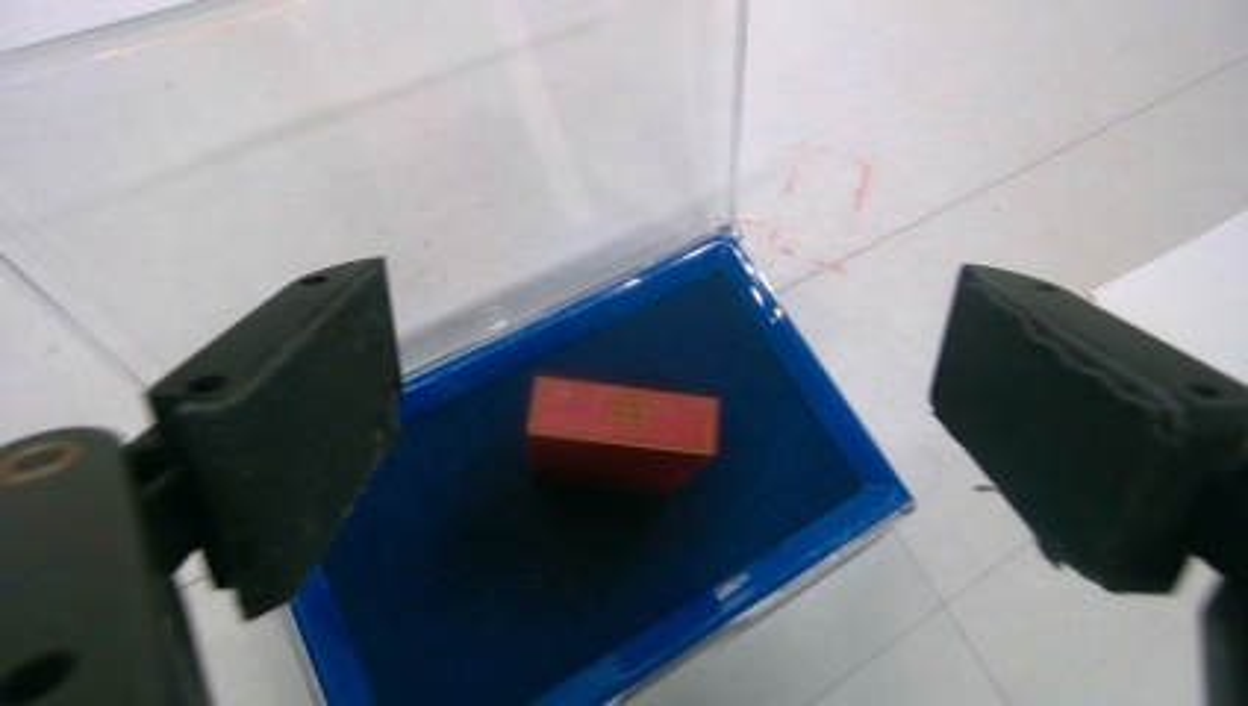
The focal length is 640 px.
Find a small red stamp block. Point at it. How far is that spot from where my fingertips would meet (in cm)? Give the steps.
Where the fingertips would meet: at (652, 325), depth ≈ 10.8 cm
Small red stamp block: at (616, 436), depth ≈ 11.7 cm
Ahead = object depth − fingertip depth = 11.7 − 10.8 = 0.9 cm
Right of the fingertips ≈ -0.6 cm
Down from the fingertips ≈ 2.0 cm
Distance = √(ahead² + right² + down²) = √(0.9² + (-0.6)² + 2.0²) = 2.3 cm
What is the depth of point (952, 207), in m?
0.205
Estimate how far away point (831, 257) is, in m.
0.194
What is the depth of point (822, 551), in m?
0.146
